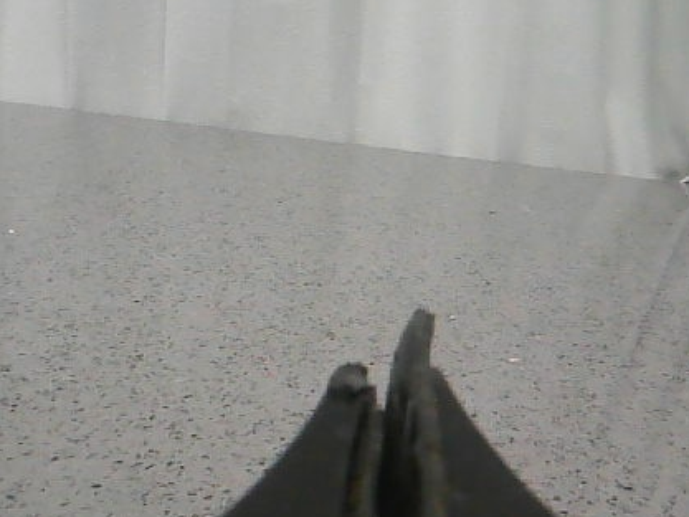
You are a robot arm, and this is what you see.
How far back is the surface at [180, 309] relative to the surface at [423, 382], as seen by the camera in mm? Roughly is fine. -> 289 millimetres.
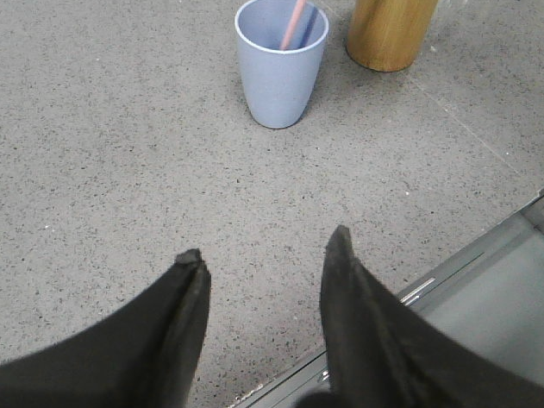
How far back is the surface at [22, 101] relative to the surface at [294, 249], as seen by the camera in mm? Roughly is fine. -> 79 millimetres.
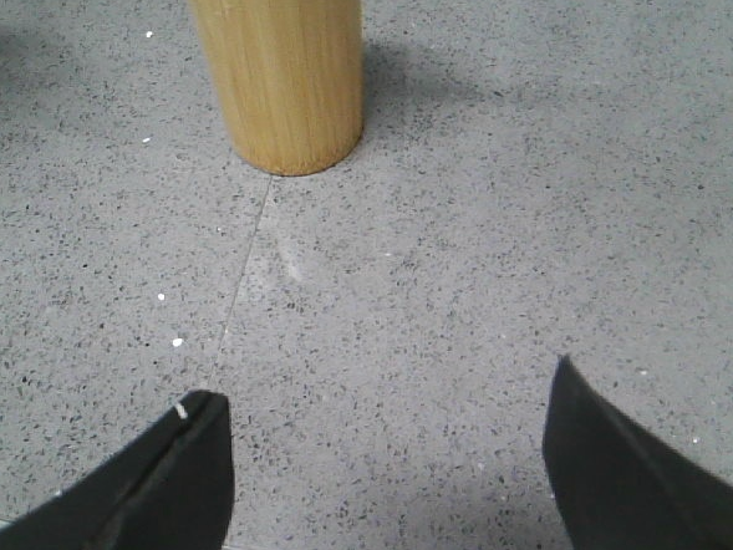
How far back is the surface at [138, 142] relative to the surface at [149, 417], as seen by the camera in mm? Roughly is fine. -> 81 millimetres.
